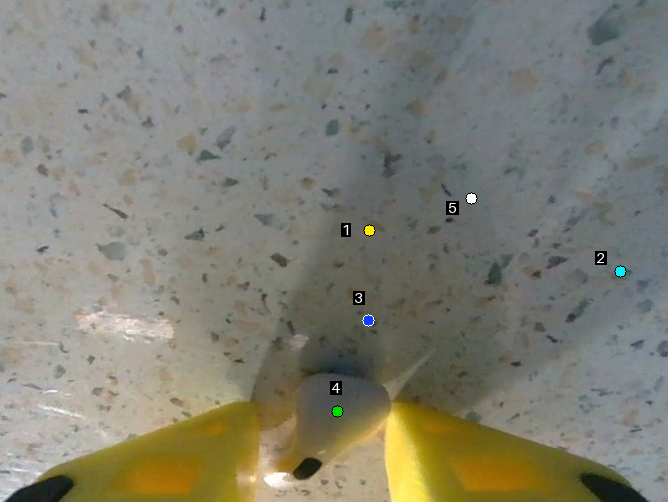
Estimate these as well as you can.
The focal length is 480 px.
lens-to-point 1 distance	7.5 centimeters.
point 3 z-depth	8.3 centimeters.
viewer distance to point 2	7.8 centimeters.
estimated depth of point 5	7.2 centimeters.
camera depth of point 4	8.0 centimeters.
